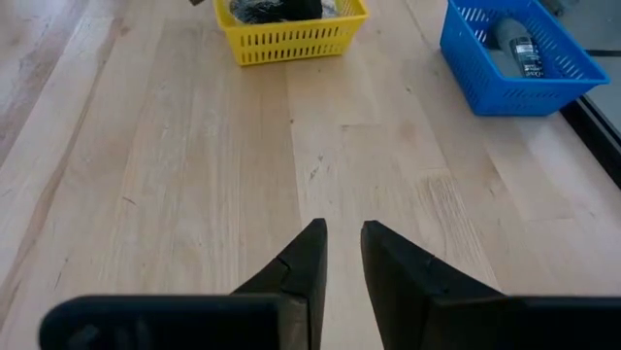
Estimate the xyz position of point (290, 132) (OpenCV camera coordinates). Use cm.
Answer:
(-2.1, -4.3, 29.7)

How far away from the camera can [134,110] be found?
29.6cm

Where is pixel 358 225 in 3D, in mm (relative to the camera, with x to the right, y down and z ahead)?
(36, 36, 249)

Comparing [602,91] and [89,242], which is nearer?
[89,242]

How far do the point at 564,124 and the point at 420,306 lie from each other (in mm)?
380

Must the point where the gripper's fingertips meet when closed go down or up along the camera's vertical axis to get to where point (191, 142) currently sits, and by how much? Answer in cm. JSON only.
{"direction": "up", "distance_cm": 5.1}

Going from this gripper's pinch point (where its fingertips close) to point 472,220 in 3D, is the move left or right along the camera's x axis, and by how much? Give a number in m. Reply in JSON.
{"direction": "right", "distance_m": 0.121}

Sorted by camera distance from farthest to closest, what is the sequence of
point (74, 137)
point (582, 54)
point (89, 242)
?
point (582, 54) → point (74, 137) → point (89, 242)

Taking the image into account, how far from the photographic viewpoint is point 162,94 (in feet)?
1.018

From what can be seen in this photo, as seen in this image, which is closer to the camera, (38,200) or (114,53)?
(38,200)

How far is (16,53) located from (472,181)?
18.40 inches

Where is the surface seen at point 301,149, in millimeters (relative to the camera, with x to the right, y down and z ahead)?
(-10, -26, 287)

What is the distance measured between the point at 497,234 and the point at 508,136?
12.0 cm

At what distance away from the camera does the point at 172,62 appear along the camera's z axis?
0.339m

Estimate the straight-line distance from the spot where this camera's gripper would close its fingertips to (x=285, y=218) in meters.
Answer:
0.142

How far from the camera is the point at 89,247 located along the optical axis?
22.0 centimetres

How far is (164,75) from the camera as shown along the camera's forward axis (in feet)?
1.069

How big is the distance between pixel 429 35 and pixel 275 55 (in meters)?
0.212

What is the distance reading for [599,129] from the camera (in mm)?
314

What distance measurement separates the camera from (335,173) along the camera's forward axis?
27.5cm

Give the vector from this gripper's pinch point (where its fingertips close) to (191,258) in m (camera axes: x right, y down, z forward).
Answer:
(-0.096, 0.037, 0.114)

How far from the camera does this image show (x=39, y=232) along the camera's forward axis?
223mm

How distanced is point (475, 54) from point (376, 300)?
1.012 ft

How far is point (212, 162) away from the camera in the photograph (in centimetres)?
27.0

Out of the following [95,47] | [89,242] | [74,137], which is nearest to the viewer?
[89,242]

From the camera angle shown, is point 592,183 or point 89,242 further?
point 592,183

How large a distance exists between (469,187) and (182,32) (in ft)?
1.156
